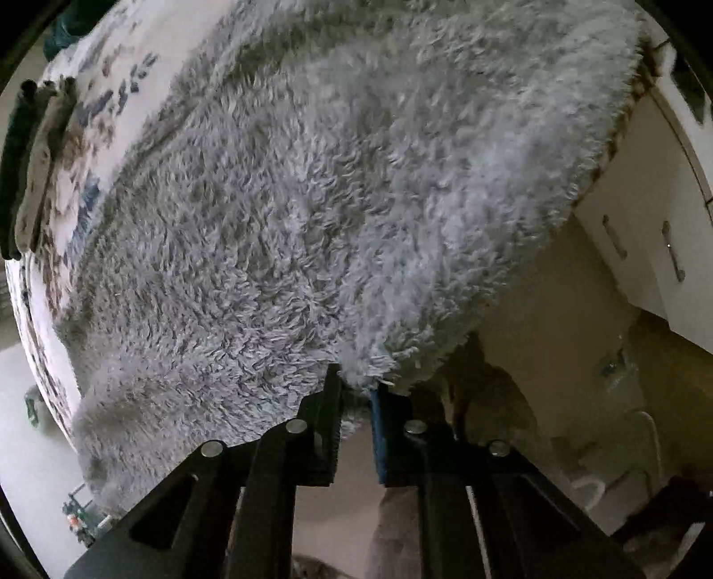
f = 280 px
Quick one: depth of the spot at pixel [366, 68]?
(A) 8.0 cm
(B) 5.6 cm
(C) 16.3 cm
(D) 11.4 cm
A
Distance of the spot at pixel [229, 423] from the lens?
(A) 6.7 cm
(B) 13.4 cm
B
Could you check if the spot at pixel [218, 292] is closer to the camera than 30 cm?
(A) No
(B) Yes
B
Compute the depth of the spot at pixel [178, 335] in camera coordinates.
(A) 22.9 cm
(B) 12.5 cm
B
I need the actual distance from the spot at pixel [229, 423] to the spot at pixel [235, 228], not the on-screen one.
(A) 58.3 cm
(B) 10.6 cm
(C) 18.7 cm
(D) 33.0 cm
B
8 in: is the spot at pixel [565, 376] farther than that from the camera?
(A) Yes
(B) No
A
